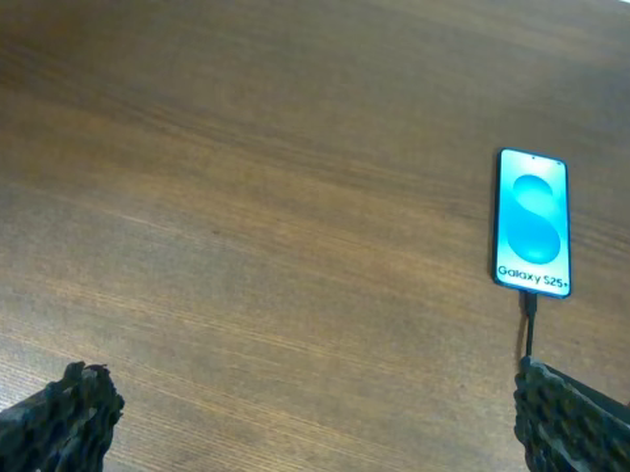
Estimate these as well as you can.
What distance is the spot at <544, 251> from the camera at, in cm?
41.2 cm
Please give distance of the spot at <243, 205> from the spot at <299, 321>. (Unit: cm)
12.4 cm
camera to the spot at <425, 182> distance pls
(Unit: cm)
44.0 cm
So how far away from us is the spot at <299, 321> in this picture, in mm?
372 mm
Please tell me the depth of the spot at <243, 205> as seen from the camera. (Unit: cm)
41.0 cm
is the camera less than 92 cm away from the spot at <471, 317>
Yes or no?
yes
